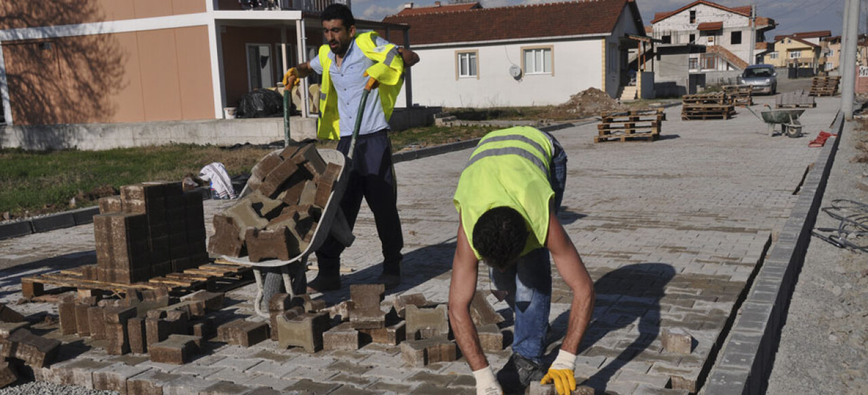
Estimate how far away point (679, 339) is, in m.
4.328
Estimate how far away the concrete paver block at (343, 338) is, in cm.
459.4
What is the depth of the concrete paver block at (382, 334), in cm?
467.2
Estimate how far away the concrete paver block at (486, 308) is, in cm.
474.2
